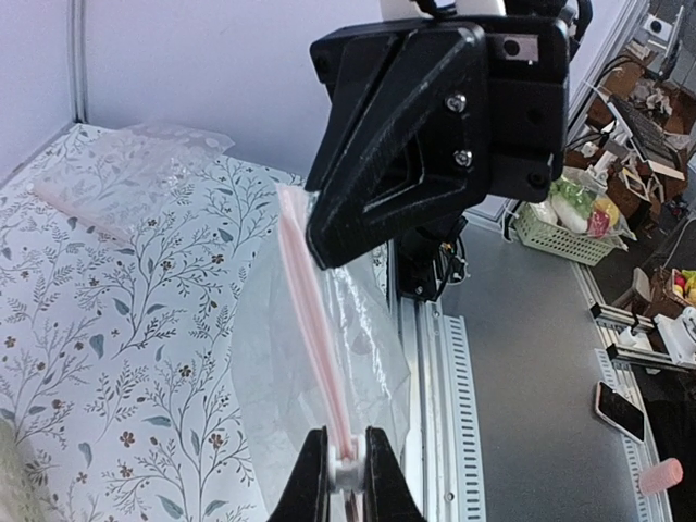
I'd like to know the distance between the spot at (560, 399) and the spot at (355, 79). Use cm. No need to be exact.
Approx. 60 cm.
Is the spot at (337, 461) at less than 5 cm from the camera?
No.
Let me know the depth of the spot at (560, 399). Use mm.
Approx. 506 mm.
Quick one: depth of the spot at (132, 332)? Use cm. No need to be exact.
Approx. 39 cm.
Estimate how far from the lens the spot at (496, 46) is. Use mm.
Approx. 107 mm.
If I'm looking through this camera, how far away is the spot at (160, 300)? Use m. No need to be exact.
Approx. 0.43 m.
